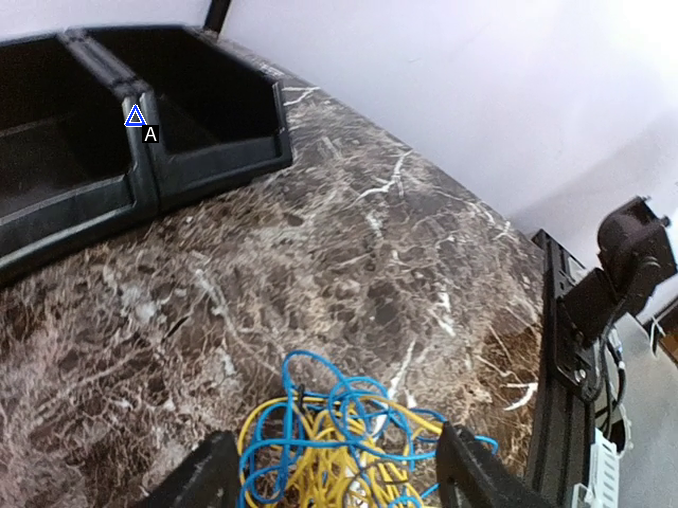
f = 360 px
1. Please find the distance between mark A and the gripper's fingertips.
17.9 cm
